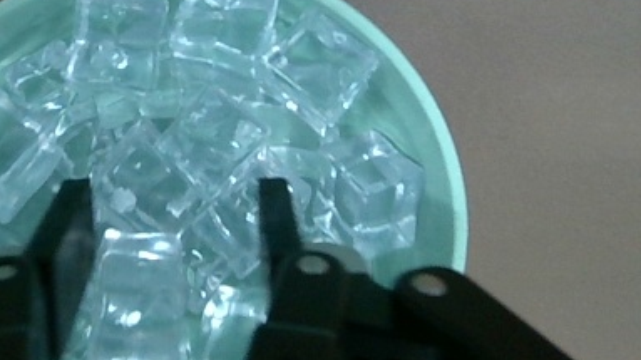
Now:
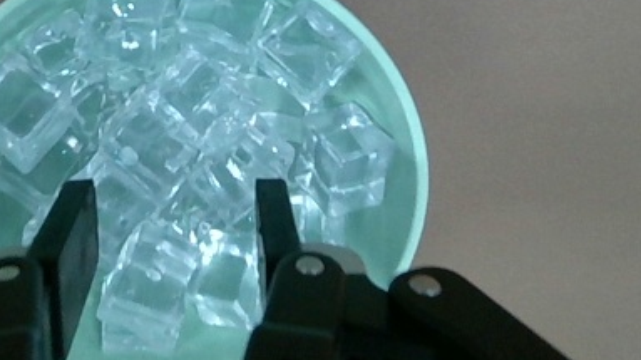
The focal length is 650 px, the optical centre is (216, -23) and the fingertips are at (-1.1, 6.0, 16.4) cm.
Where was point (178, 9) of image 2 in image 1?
[175, 28]
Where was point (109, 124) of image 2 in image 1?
[102, 166]
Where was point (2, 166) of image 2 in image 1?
out of view
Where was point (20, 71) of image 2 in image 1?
out of view
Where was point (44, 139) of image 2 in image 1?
[26, 183]
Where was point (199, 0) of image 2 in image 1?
[199, 18]
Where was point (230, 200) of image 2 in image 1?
[240, 248]
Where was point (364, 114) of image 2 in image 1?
[387, 142]
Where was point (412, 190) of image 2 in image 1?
[448, 232]
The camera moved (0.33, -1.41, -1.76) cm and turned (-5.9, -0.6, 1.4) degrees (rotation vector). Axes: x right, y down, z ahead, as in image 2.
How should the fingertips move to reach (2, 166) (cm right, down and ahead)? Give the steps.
In image 1: out of view, so can't triangulate
Estimated depth ~ 18.7 cm
Right of the camera = (x - centre x) * depth / focal length = (2 - 216) * 18.7 / 650 = -6.2 cm
Down from the camera = (y - centre y) * depth / focal length = (166 - (-23)) * 18.7 / 650 = 5.4 cm
Offset = (right, down, depth) - fingertips = (-6.2, 5.4, 18.7) - (-1.1, 6.0, 16.4) = (-5.1, -0.6, 2.3) cm
Between the fingers? no
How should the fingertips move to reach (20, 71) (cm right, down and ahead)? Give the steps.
In image 1: out of view, so can't triangulate
Estimated depth ~ 18.3 cm
Right of the camera = (x - centre x) * depth / focal length = (20 - 216) * 18.3 / 650 = -5.5 cm
Down from the camera = (y - centre y) * depth / focal length = (71 - (-23)) * 18.3 / 650 = 2.6 cm
Offset = (right, down, depth) - fingertips = (-5.5, 2.6, 18.3) - (-1.1, 6.0, 16.4) = (-4.4, -3.4, 1.9) cm
Between the fingers? no
